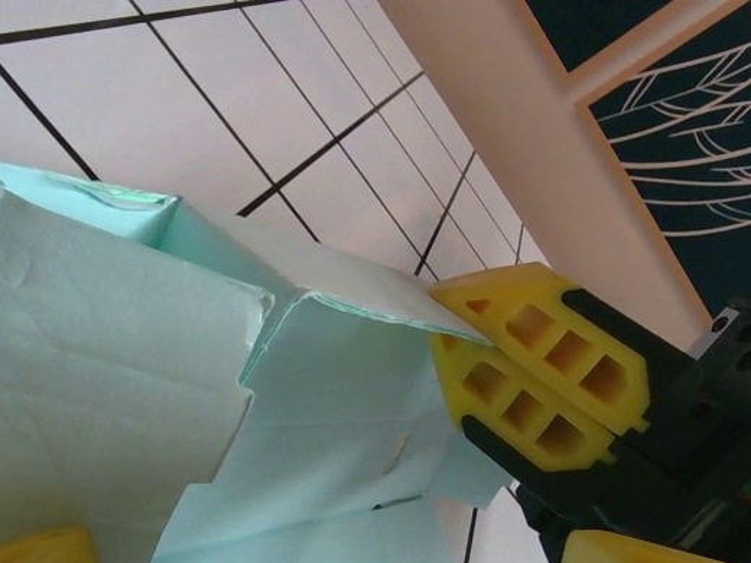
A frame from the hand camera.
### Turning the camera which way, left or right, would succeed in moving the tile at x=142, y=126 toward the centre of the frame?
left

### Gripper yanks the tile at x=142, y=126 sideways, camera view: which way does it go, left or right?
right

